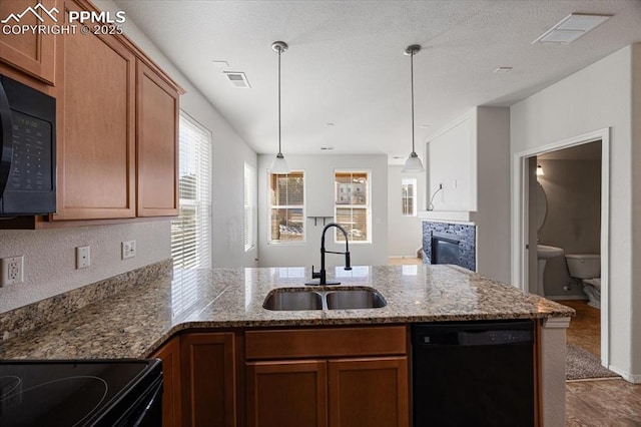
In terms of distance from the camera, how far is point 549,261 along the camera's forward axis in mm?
4332

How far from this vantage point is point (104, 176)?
1.23 m

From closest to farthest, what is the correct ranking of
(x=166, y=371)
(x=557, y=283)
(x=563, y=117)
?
(x=166, y=371)
(x=563, y=117)
(x=557, y=283)

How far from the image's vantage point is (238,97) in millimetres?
3227

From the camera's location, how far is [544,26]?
2.02 meters

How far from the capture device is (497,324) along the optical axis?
1.34 meters

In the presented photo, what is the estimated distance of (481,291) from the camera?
5.56 feet

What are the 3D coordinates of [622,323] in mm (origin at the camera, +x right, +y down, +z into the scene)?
(2432, 883, 2309)

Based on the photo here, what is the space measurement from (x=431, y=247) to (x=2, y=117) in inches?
198

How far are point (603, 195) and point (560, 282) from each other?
2546mm

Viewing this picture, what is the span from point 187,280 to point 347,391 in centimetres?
133

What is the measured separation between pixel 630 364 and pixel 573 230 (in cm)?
298

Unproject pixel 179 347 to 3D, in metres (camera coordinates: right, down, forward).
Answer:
(-0.62, 0.59, 1.27)

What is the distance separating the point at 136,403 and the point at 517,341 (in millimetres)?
1530

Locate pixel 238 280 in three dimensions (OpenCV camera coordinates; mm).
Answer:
(-577, 471, 2027)

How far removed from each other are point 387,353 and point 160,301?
121 centimetres

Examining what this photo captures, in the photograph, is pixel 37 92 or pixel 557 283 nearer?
pixel 37 92

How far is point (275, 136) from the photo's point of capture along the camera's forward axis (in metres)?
5.05

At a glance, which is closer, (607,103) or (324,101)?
(607,103)

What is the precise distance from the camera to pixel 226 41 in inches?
84.3

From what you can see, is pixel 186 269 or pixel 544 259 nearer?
pixel 186 269

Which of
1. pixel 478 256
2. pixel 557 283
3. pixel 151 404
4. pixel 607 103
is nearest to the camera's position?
pixel 151 404

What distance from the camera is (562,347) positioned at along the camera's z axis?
1.36 meters
